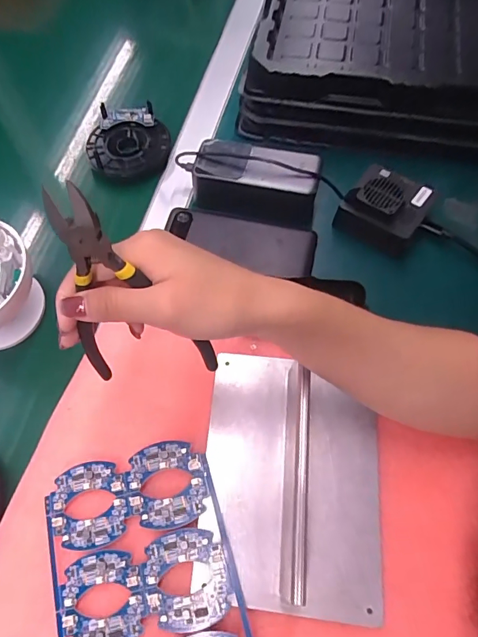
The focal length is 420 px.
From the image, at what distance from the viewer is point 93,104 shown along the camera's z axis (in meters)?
0.977

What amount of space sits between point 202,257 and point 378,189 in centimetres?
26.7

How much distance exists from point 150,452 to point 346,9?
578 millimetres

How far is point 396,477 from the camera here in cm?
35.9

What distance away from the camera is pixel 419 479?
35.8 centimetres

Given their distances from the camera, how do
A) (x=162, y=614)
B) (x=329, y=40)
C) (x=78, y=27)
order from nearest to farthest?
(x=162, y=614), (x=329, y=40), (x=78, y=27)

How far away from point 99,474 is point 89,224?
0.725ft

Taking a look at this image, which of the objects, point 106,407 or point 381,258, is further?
point 381,258

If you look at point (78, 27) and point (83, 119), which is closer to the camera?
point (78, 27)

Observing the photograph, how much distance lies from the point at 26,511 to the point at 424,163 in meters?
0.546

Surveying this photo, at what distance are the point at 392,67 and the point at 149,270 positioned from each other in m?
0.440

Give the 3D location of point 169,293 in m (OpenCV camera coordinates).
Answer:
(-0.039, -0.013, 0.230)

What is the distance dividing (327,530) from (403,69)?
49.6 centimetres

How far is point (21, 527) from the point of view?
1.036ft

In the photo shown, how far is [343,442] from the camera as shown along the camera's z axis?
0.362 m

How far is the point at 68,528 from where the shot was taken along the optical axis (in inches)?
12.33

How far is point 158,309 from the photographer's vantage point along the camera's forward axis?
0.229 meters

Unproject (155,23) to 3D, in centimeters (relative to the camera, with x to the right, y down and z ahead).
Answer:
(-15.1, -50.7, 77.0)

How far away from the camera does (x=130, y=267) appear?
236mm

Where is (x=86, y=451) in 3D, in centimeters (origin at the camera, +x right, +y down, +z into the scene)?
(-13.4, 11.7, 34.9)

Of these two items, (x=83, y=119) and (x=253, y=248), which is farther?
(x=83, y=119)

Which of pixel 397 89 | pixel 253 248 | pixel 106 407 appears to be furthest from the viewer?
pixel 397 89

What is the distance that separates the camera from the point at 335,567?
12.12 inches
